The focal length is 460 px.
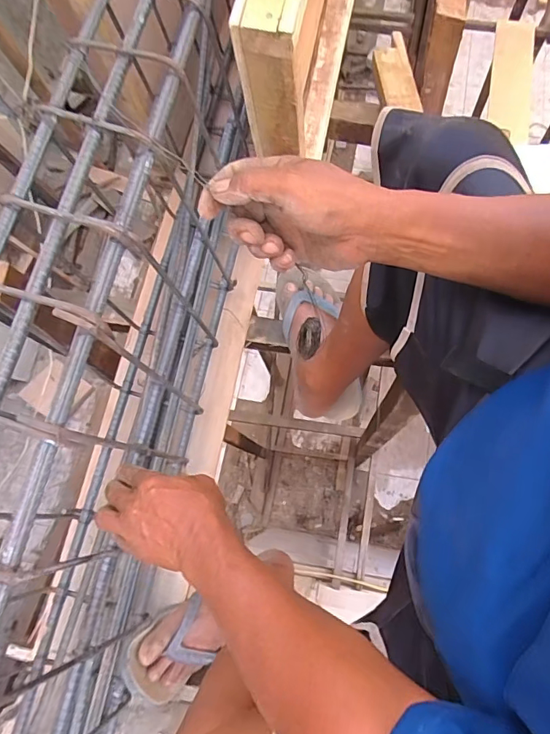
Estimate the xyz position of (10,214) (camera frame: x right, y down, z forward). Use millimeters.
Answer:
(-253, -152, 485)

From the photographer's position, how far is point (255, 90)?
0.559 meters

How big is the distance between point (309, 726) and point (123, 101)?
0.818 m

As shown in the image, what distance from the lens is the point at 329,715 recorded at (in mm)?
281

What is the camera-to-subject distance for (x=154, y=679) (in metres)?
0.636

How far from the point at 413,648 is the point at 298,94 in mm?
630

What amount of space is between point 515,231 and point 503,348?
126 millimetres

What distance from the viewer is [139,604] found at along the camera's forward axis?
0.684 meters

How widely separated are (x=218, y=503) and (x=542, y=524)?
29.3 centimetres

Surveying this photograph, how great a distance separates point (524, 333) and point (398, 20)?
241.9 centimetres

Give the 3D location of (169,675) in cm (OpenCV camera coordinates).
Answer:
(-13.3, 41.1, 65.8)

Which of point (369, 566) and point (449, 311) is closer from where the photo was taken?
point (449, 311)

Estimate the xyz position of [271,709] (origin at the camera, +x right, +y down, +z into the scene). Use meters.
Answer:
(0.001, 0.220, 0.310)

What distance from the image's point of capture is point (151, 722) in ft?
2.195

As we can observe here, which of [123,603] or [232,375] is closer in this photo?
[123,603]

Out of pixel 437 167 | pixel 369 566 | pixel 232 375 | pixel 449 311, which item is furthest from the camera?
pixel 369 566

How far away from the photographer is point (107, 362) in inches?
37.65

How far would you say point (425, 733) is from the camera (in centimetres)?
24.9

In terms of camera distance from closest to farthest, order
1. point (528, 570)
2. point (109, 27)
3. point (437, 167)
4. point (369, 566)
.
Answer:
point (528, 570)
point (437, 167)
point (109, 27)
point (369, 566)

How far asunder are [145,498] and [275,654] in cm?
20.8

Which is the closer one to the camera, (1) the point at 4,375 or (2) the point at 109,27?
(1) the point at 4,375

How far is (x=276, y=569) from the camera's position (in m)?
0.708

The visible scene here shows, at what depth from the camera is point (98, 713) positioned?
2.076 ft
